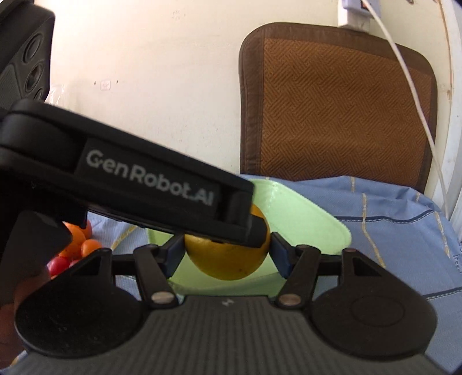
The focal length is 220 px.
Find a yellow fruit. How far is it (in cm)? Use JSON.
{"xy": [222, 261], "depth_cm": 11.1}
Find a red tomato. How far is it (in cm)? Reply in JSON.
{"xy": [58, 264], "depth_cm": 15.5}
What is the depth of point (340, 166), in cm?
33.5
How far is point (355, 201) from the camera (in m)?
0.29
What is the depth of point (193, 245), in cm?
11.6
